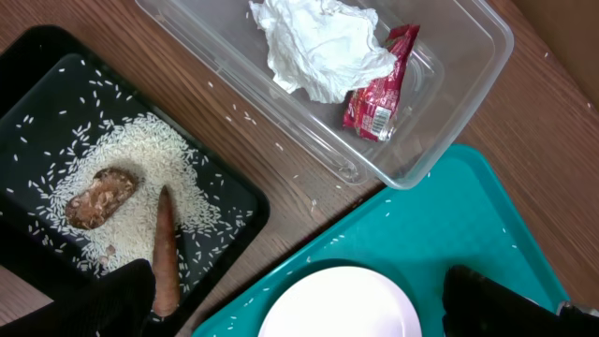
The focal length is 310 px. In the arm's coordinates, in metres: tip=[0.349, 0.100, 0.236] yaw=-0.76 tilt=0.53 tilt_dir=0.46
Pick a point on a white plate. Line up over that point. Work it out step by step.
White plate: at (346, 302)
Where the gripper would land: (255, 208)
Gap right in the image ≈ 0.103 m
Gap up in the image ≈ -0.107 m
Image right, in the arm's axes = (cos(yaw), sin(yaw)) = (cos(-0.76), sin(-0.76)) = (0.725, -0.689)
Image up, in the arm's axes = (-sin(yaw), cos(yaw)) = (0.689, 0.725)
Move = gap right * image right + gap up * image up = 0.103 * (0.725, -0.689) + (-0.107) * (0.689, 0.725) = (0.001, -0.149) m
New position = tip + move = (0.349, 0.100) + (0.001, -0.149) = (0.350, -0.049) m
Length of the move = sqrt(0.001^2 + (-0.149)^2) = 0.149 m
Lined up before the move (within 0.02 m)? 0.149 >= 0.02, so no
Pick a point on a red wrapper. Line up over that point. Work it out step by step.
Red wrapper: at (371, 110)
Where the gripper would land: (255, 208)
Gap right in the image ≈ 0.122 m
Gap up in the image ≈ 0.108 m
Image right, in the arm's axes = (cos(yaw), sin(yaw)) = (cos(-0.76), sin(-0.76)) = (0.725, -0.689)
Image up, in the arm's axes = (-sin(yaw), cos(yaw)) = (0.689, 0.725)
Move = gap right * image right + gap up * image up = 0.122 * (0.725, -0.689) + 0.108 * (0.689, 0.725) = (0.163, -0.006) m
New position = tip + move = (0.349, 0.100) + (0.163, -0.006) = (0.512, 0.094) m
Length of the move = sqrt(0.163^2 + (-0.006)^2) = 0.163 m
Lined up before the move (within 0.02 m)? 0.163 >= 0.02, so no
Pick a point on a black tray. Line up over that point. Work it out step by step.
Black tray: at (42, 92)
Where the gripper would land: (255, 208)
Gap right in the image ≈ -0.207 m
Gap up in the image ≈ 0.112 m
Image right, in the arm's axes = (cos(yaw), sin(yaw)) = (cos(-0.76), sin(-0.76)) = (0.725, -0.689)
Image up, in the arm's axes = (-sin(yaw), cos(yaw)) = (0.689, 0.725)
Move = gap right * image right + gap up * image up = -0.207 * (0.725, -0.689) + 0.112 * (0.689, 0.725) = (-0.073, 0.224) m
New position = tip + move = (0.349, 0.100) + (-0.073, 0.224) = (0.276, 0.324) m
Length of the move = sqrt((-0.073)^2 + 0.224^2) = 0.236 m
Lined up before the move (within 0.02 m)? 0.236 >= 0.02, so no
